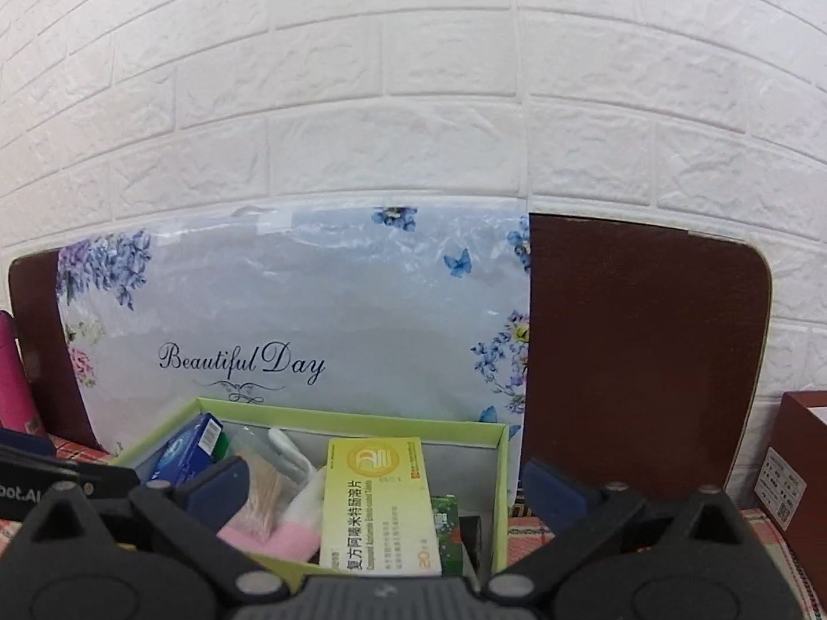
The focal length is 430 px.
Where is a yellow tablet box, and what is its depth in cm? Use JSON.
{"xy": [378, 524], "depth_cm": 23.5}
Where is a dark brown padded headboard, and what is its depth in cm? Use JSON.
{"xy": [648, 321], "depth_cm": 26.8}
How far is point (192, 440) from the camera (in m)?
0.29
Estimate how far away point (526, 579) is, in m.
0.06
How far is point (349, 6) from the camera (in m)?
0.26
